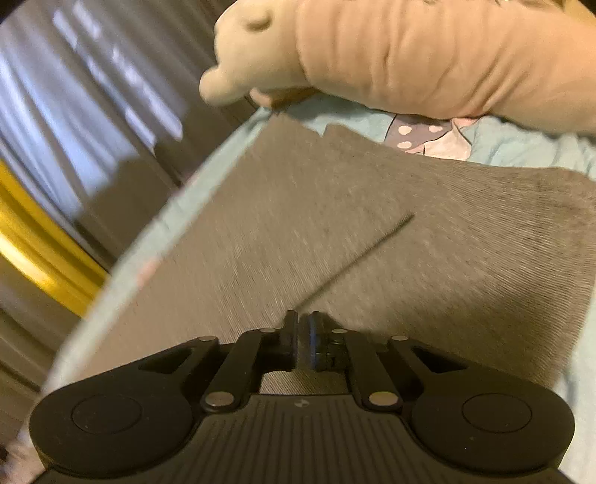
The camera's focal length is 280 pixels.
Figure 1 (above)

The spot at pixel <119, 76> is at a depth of 74 centimeters.
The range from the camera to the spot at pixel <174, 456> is 4 centimeters.
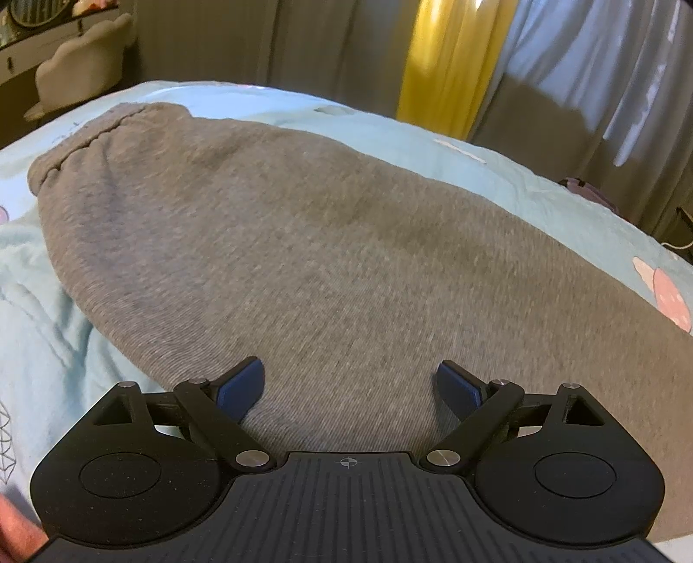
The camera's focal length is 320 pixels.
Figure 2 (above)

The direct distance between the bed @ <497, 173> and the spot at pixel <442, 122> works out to 77 centimeters.
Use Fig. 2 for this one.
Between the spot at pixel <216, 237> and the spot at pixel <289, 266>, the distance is 5 centimeters.
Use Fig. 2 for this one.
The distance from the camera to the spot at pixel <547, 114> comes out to 86 centimeters.
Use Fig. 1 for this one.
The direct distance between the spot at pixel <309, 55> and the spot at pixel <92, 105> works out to 100 centimeters.
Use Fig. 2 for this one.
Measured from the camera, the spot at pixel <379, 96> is 97 centimeters away.
